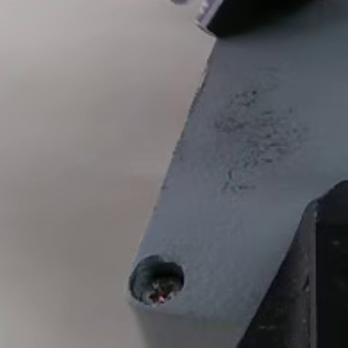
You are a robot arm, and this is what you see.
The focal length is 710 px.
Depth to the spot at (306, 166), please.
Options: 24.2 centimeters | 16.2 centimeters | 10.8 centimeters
10.8 centimeters

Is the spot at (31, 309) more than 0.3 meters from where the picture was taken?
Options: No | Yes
No

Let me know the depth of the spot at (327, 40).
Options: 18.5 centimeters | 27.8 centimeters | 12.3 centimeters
12.3 centimeters

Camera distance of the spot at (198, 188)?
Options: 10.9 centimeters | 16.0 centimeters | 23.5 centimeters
10.9 centimeters

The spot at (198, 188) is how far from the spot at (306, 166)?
1.7 centimeters

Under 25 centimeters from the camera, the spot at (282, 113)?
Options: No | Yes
Yes

